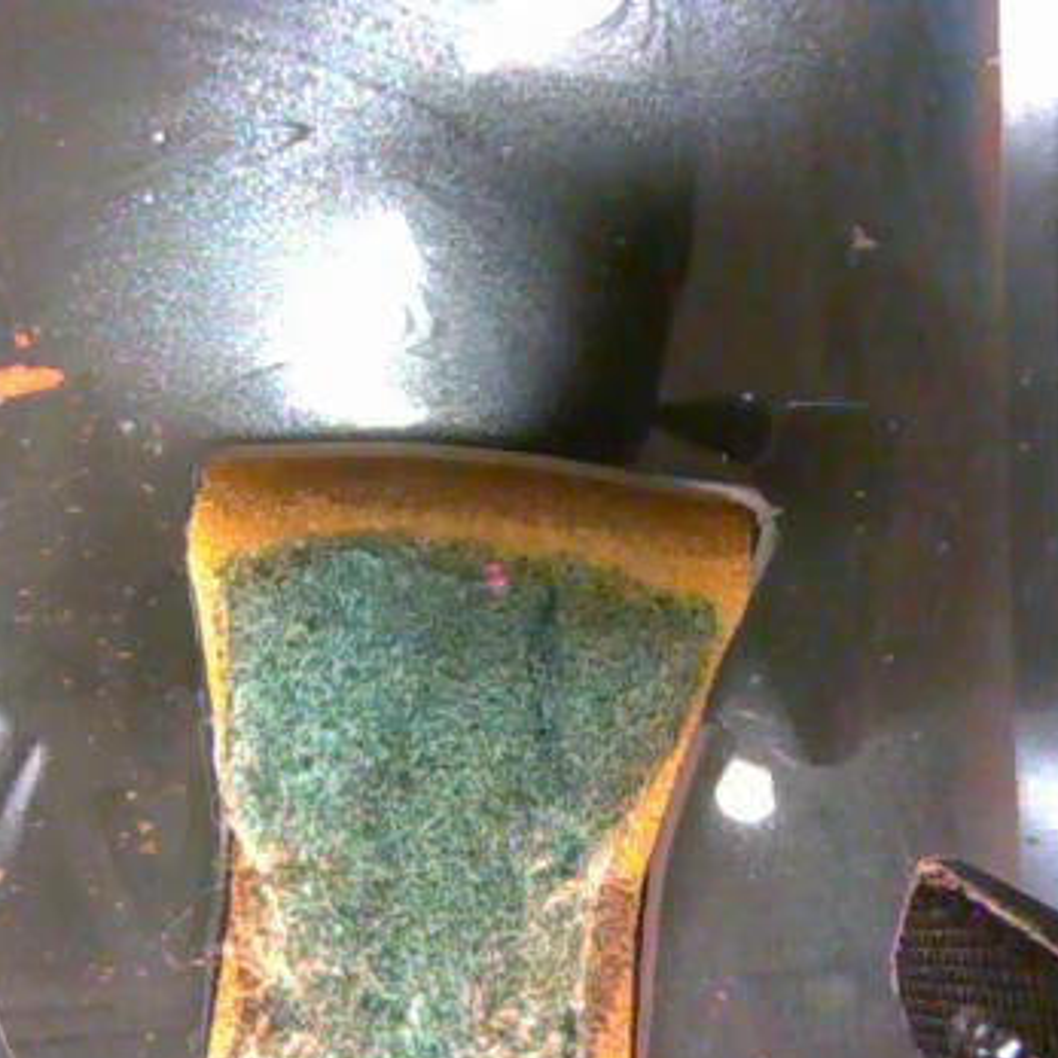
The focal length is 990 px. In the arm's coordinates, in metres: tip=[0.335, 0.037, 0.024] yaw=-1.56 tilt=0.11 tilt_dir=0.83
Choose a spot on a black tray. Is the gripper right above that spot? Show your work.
Black tray: pixel (214, 275)
Spot straight below the gripper: (425, 855)
Error right in the image ≈ -0.024 m
Error up in the image ≈ 0.056 m
Image right, in the arm's axes = (cos(yaw), sin(yaw)) = (cos(-1.56), sin(-1.56)) = (0.011, -1.000)
Image up, in the arm's axes = (-sin(yaw), cos(yaw)) = (1.000, 0.011)
Move = error right × image right + error up × image up = -0.024 × (0.011, -1.000) + 0.056 × (1.000, 0.011) = (0.056, 0.025) m
Target = tip + move = (0.335, 0.037) + (0.056, 0.025) = (0.391, 0.062) m
Distance to move = √(0.056² + 0.025²) = 0.061 m
Lined up (within 0.02 m)? 0.061 ≥ 0.02, so no
